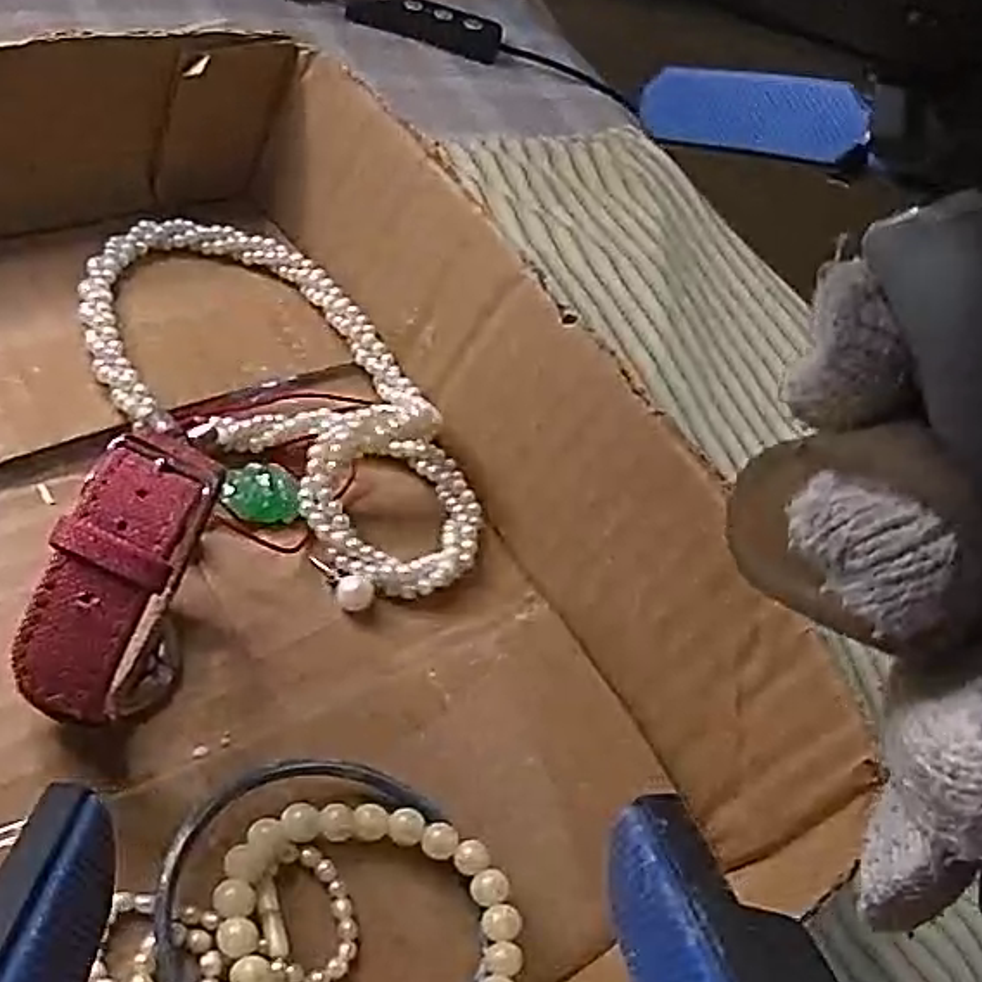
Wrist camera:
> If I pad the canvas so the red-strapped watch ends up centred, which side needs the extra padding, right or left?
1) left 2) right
1
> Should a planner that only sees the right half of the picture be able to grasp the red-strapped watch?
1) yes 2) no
2
